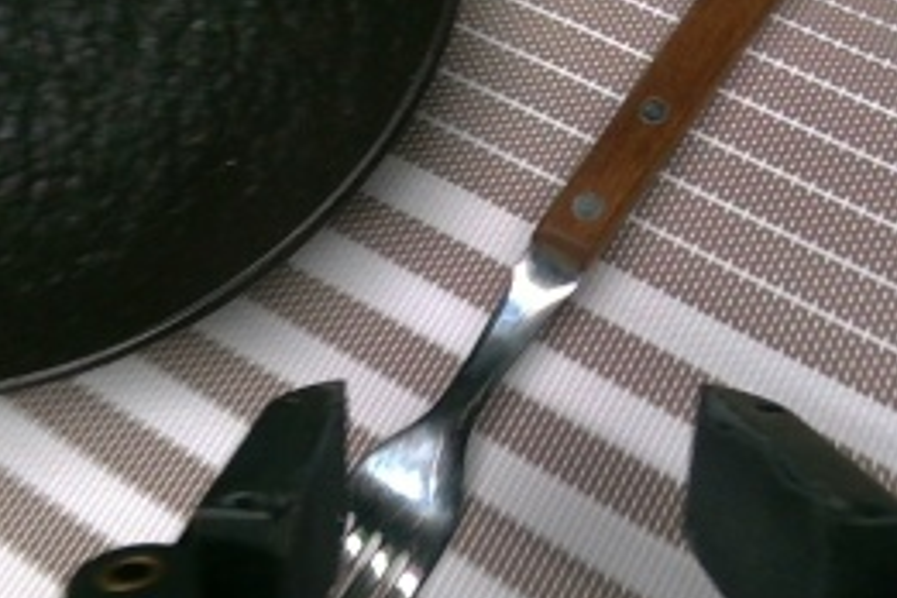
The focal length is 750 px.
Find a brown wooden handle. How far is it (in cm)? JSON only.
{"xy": [702, 60], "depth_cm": 16.2}
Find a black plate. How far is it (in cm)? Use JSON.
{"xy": [36, 149], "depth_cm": 16.5}
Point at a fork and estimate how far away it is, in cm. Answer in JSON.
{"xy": [407, 472], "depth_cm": 14.7}
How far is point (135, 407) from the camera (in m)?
0.157
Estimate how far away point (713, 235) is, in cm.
15.9
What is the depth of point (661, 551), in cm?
14.2
